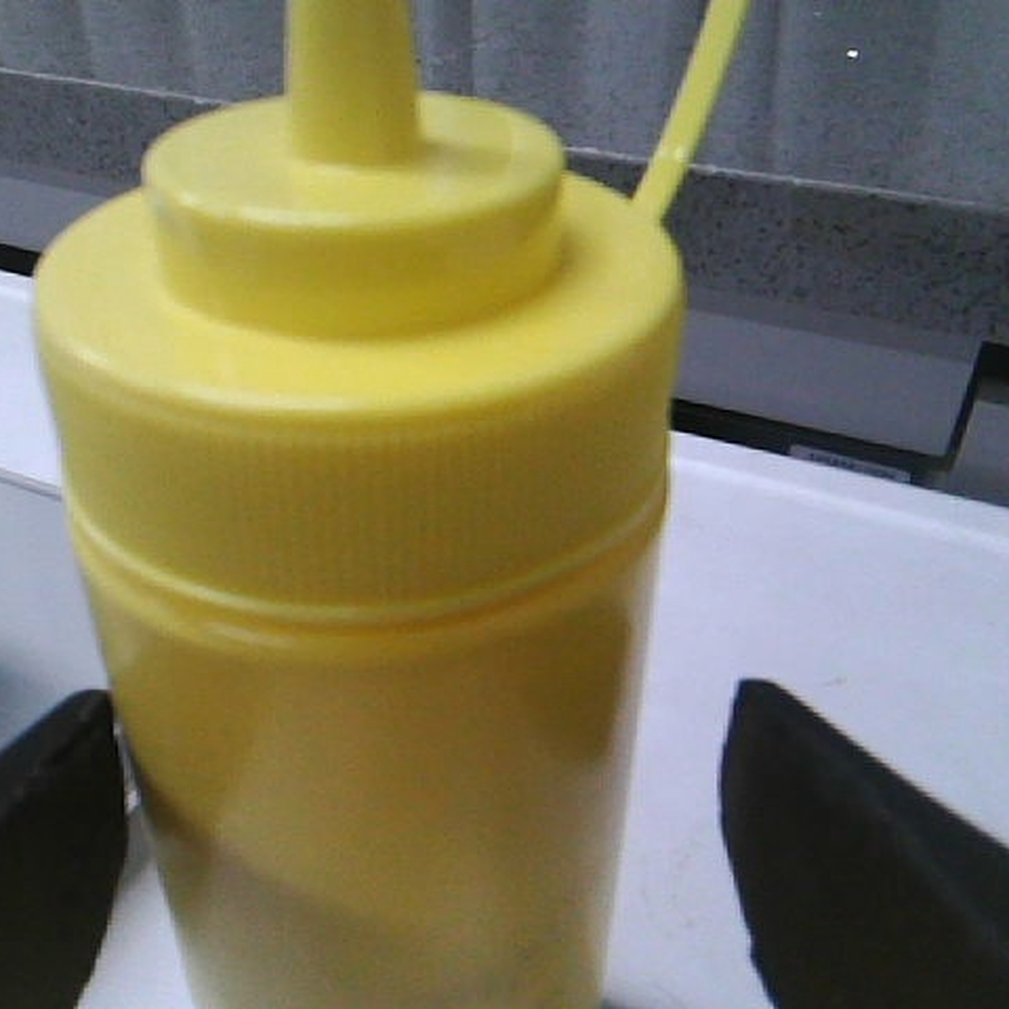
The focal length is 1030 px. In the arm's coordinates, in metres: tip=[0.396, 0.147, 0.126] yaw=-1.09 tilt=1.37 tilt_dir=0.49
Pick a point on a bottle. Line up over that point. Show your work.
Bottle: pixel (366, 484)
Spot straight below the gripper: (446, 764)
Error right in the picture ≈ -0.006 m
Error up in the picture ≈ -0.015 m (measured in the arm's xy plane; from this camera angle, the point appears above the landing spot)
Picture right, in the arm's axes = (cos(yaw), sin(yaw)) = (cos(-1.09), sin(-1.09)) = (0.462, -0.887)
Picture up, in the arm's axes = (-sin(yaw), cos(yaw)) = (0.887, 0.462)
Move = error right · picture right + error up · picture up = -0.006 · (0.462, -0.887) + (-0.015) · (0.887, 0.462) = (-0.016, -0.002) m
New position = tip + move = (0.396, 0.147) + (-0.016, -0.002) = (0.380, 0.145) m
Length of the move = √((-0.016)² + (-0.002)²) = 0.016 m
Lined up already (within 0.02 m)? 0.016 < 0.02, so yes
